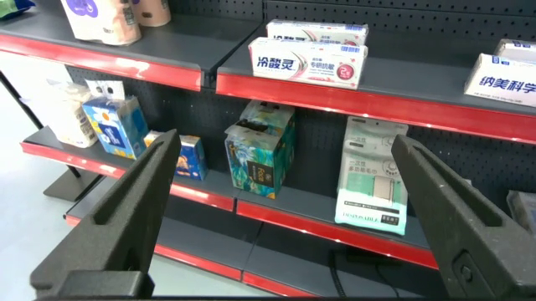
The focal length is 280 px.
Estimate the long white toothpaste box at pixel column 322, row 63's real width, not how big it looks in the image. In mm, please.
It's about 64 millimetres across.
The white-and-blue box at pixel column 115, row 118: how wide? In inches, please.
6.1 inches or so.
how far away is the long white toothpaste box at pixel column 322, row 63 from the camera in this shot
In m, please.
That's 0.455 metres.
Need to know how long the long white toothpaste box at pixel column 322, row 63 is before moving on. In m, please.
Probably 0.189 metres.
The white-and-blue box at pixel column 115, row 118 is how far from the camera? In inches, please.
Maybe 31.3 inches.
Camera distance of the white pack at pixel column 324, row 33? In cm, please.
Looks like 51.9 centimetres.
